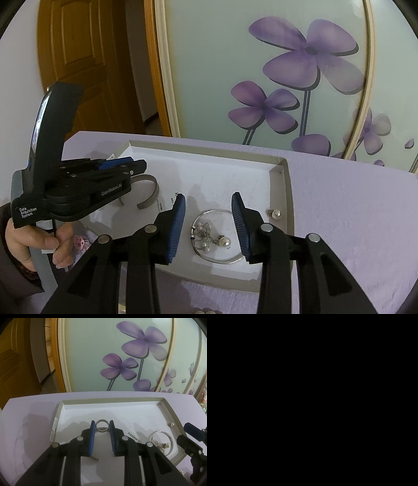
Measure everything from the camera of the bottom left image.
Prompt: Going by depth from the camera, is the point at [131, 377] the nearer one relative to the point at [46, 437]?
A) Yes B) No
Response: B) No

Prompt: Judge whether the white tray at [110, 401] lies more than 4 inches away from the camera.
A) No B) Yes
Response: B) Yes

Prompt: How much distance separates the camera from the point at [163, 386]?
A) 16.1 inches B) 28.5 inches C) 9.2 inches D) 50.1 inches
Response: B) 28.5 inches

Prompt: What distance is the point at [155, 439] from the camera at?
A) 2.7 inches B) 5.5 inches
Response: B) 5.5 inches

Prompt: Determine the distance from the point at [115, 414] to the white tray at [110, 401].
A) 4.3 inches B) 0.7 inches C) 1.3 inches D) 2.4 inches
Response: C) 1.3 inches

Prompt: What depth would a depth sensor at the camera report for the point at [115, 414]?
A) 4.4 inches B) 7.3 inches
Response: B) 7.3 inches

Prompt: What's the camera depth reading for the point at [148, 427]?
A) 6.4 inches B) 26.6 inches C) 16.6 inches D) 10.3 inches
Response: A) 6.4 inches

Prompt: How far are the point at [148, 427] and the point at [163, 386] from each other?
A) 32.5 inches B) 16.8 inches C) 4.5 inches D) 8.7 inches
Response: A) 32.5 inches

